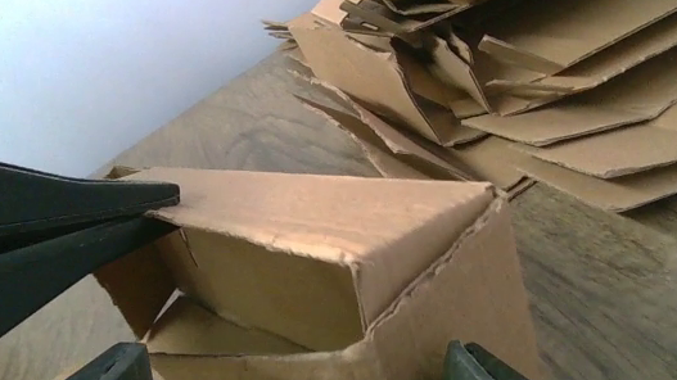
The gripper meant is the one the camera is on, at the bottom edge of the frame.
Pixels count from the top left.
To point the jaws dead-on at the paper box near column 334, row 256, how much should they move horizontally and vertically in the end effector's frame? Right 0.7 centimeters, then up 2.4 centimeters
